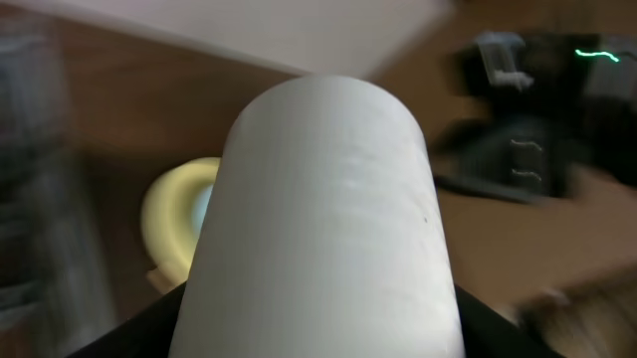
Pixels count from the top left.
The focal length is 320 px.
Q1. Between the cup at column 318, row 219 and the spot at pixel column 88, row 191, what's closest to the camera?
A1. the cup at column 318, row 219

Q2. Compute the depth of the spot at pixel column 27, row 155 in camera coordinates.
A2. about 28.7 centimetres

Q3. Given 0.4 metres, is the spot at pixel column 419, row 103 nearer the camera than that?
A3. nope

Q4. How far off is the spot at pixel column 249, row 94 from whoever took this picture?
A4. about 61.2 centimetres

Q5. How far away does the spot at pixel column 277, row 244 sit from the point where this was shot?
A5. about 6.6 centimetres

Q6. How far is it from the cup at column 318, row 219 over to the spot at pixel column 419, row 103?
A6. about 100.6 centimetres

